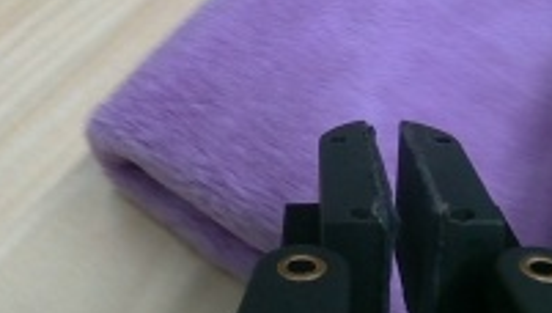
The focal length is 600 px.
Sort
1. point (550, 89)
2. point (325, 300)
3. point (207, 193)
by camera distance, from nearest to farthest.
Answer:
point (325, 300) → point (207, 193) → point (550, 89)

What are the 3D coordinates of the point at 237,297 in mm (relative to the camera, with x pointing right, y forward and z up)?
(-10, 163, -38)

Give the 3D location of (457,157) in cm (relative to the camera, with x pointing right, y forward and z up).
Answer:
(2.7, 8.7, 0.0)

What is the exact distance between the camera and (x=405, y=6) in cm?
18.8

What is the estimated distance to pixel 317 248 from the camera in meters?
0.074

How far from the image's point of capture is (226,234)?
159mm

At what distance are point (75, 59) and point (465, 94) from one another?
0.412ft

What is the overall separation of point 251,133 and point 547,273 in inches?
3.92

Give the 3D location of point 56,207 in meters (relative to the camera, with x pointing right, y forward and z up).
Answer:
(-0.060, 0.172, -0.014)

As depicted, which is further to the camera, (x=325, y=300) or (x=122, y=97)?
(x=122, y=97)

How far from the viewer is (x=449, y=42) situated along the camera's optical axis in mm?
188

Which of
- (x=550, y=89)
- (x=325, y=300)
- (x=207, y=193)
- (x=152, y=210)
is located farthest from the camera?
(x=550, y=89)

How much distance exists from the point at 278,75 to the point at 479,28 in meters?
0.074

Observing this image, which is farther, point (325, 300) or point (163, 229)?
point (163, 229)

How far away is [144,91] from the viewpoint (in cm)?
16.1

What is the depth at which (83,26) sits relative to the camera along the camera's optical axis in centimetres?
20.5

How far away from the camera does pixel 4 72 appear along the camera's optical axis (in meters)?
0.193

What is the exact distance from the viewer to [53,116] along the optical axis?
18.6 cm

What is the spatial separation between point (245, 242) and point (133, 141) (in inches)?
1.51

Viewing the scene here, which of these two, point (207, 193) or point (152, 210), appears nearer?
point (207, 193)

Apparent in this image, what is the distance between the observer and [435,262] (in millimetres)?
74

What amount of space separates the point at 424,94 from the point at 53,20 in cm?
12.5
